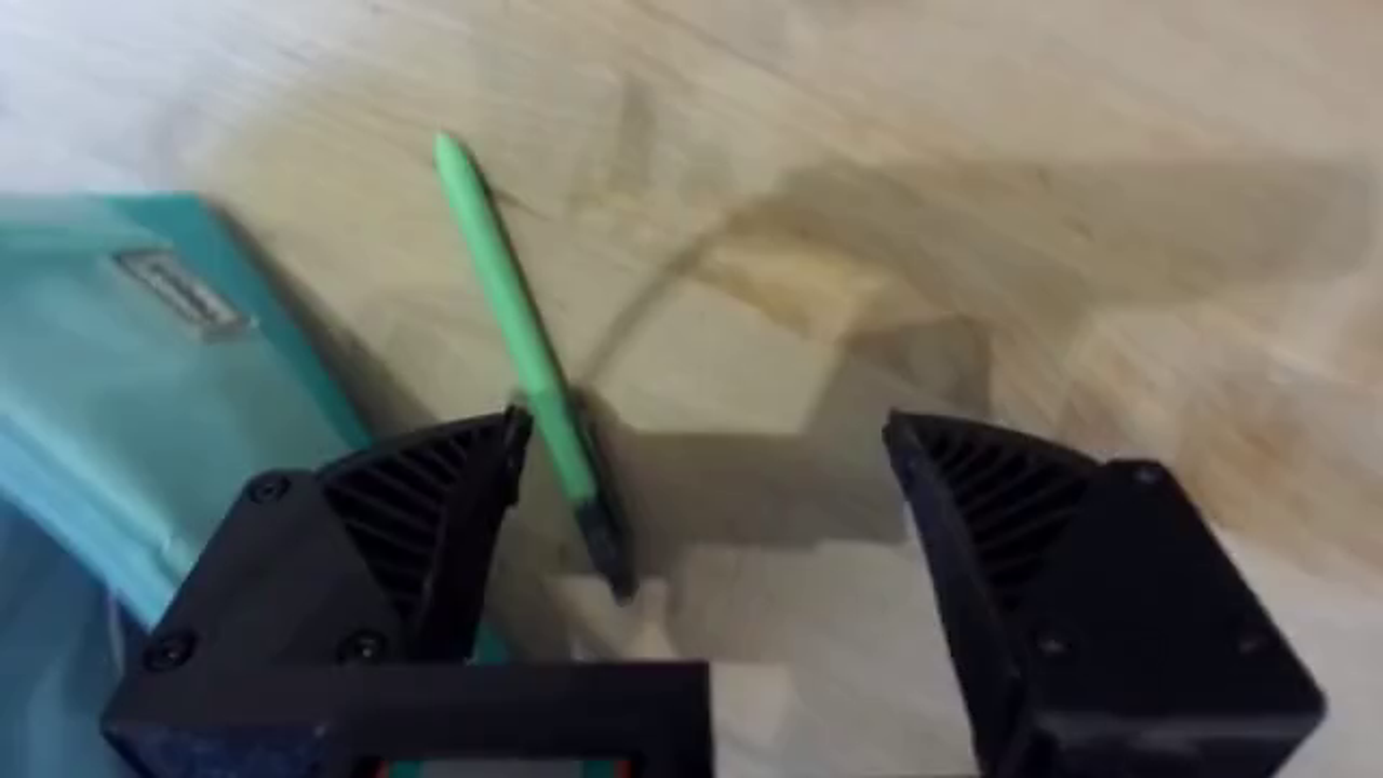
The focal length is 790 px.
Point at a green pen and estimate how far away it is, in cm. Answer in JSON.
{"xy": [521, 346], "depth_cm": 23.6}
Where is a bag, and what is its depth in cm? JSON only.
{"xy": [152, 390], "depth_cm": 18.6}
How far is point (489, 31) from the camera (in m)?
0.236
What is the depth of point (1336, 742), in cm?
22.3
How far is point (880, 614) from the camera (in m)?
0.237
